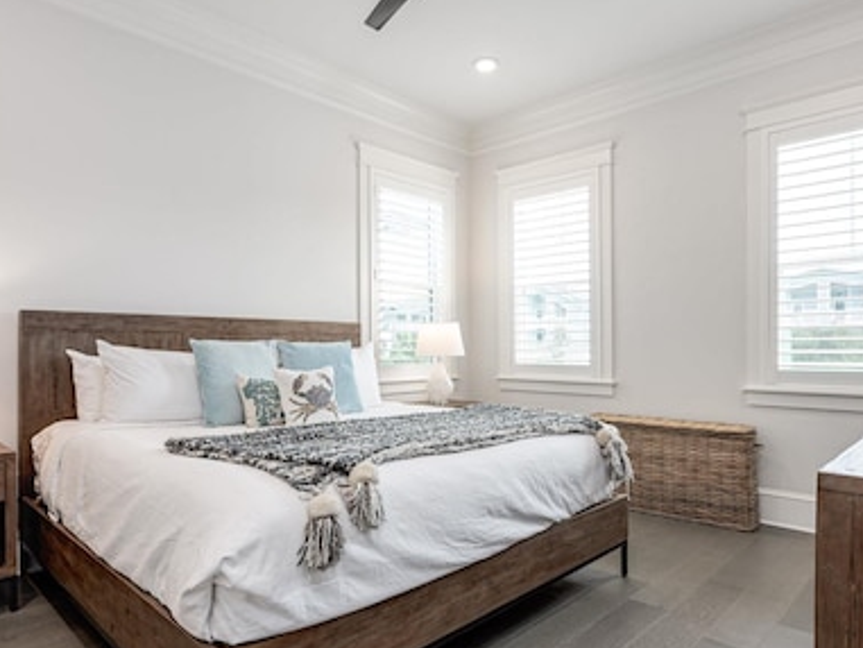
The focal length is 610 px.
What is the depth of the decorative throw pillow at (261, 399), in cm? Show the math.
Edge pixels: (261, 377), (261, 427)
True size ~ 23.8 cm
Apparent size = 427 - 377 = 50 px
Distance from the camera = focal length * true size / apparent size = 610 * 23.8 / 50 = 290.4 cm
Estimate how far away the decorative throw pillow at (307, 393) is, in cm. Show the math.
Edge pixels: (278, 395), (335, 395)
True size ~ 27.7 cm
Apparent size = 335 - 278 = 57 px
Distance from the camera = focal length * true size / apparent size = 610 * 27.7 / 57 = 296.4 cm
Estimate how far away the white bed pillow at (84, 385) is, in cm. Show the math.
Edge pixels: (80, 351), (92, 422)
True size ~ 34.6 cm
Apparent size = sqrt((92 - 80)**2 + (422 - 351)**2) = 72 px
Distance from the camera = focal length * true size / apparent size = 610 * 34.6 / 72 = 293.1 cm
